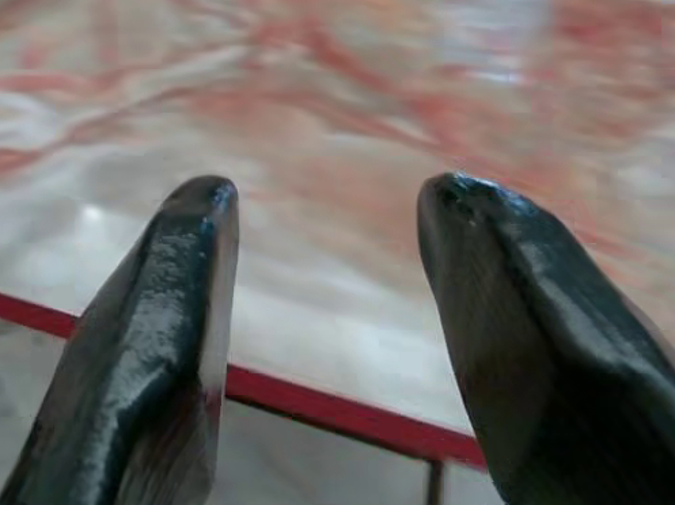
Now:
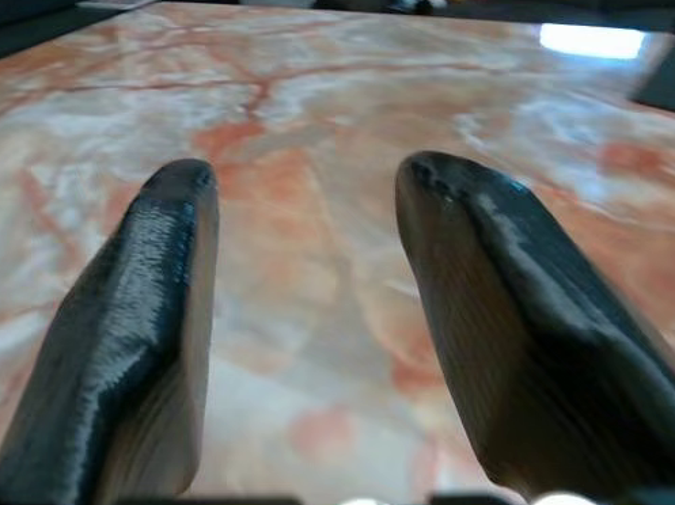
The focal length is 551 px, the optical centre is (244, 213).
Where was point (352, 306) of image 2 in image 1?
[441, 33]
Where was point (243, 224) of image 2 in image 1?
[348, 4]
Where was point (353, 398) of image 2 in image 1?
[462, 63]
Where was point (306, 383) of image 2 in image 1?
[432, 60]
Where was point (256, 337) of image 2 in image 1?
[390, 47]
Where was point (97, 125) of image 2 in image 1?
out of view
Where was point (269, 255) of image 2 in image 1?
[375, 16]
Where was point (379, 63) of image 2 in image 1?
out of view
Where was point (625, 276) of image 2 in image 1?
[599, 15]
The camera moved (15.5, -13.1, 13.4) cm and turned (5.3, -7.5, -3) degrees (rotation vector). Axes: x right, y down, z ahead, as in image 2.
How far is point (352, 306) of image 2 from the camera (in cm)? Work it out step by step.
Match in image 1: (441, 33)
Lens distortion: small
Corrected for the turn = (441, 33) rotated by (-5.3, 7.5, 3) degrees = (529, 92)
Parallax in y = 92 − 306 = -214 px
Pixels from centre = 92 − 213 = -121 px
Depth = (focal length × move down − pixels from centre × move ahead) / parallax = (551 × (-13.1) − (-121) × 13.4) / (-214) = (-7218.1 − (-1621.4)) / (-214) = -5596.7 / (-214) = 26.2 cm
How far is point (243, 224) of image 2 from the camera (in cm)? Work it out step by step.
Match in image 1: (348, 4)
Lens distortion: small
Corrected for the turn = (348, 4) rotated by (-5.3, 7.5, 3) degrees = (430, 62)
Parallax in x = 430 − 243 = 187 px
Pixels from centre = 430 − 244 = 186 px
Depth = (focal length × move right − pixels from centre × move ahead) / parallax = (551 × 15.5 − 186 × 13.4) / 187 = (8540.5 − 2492.4) / 187 = 6048.1 / 187 = 32.3 cm
